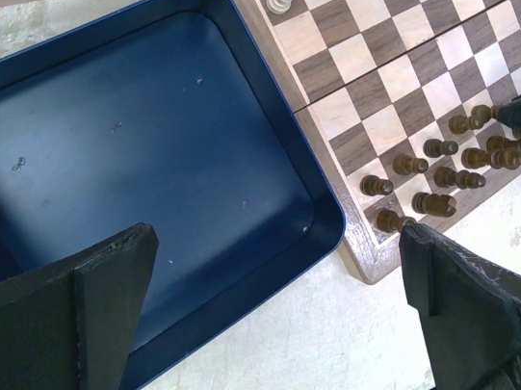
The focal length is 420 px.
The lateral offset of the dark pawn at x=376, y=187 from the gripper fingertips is 2.3 in to the right.
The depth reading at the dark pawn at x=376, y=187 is 11.5 in.
